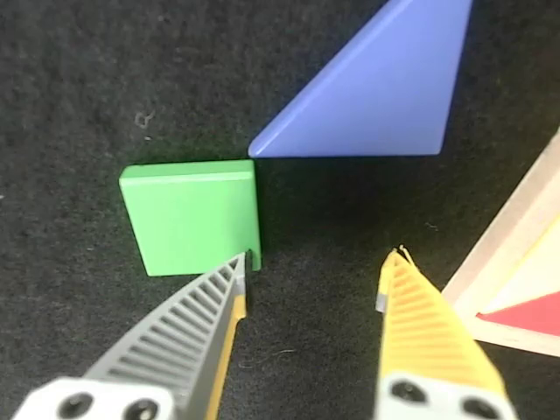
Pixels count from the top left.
Give me the depth of the violet triangle at pixel (381,96).
(A) 2.1 in (B) 3.5 in
(B) 3.5 in

Estimate depth: pixel (320,178).
(A) 19.4 in (B) 4.4 in (C) 9.2 in
(B) 4.4 in

Which has more distance from the camera: pixel (117,38) or pixel (462,248)?
(A) pixel (462,248) (B) pixel (117,38)
(A) pixel (462,248)

Estimate the camera's range to pixel (535,137).
(A) 4.1 in (B) 10.5 in (C) 6.5 in
(A) 4.1 in

Looking at this photo, what's the depth of pixel (537,103)?
(A) 3.9 in (B) 2.1 in
(A) 3.9 in

please estimate depth for pixel (446,171)
(A) 4.3 in (B) 0.5 in (C) 2.0 in (D) 1.0 in
(A) 4.3 in

Would you say pixel (30,362) sits under 3 in away from the camera?
(A) No (B) Yes
(A) No

